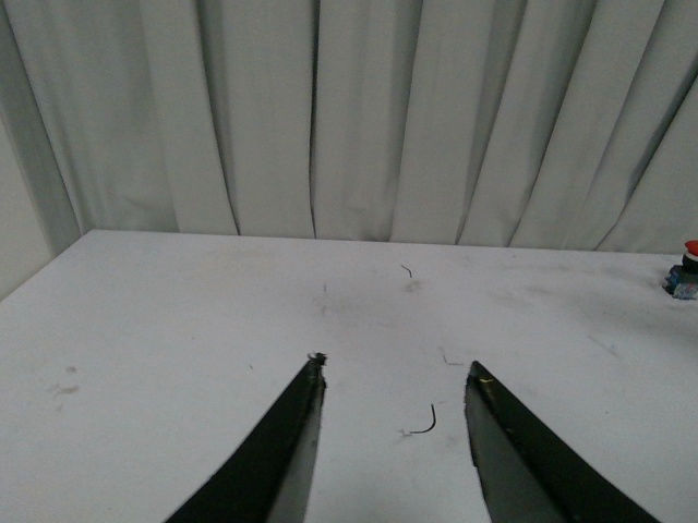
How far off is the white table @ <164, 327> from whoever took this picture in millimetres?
The camera is 511mm from the white table @ <164, 327>.
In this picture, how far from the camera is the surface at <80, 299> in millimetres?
553mm.
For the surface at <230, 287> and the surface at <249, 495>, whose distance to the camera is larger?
The surface at <230, 287> lies farther out.
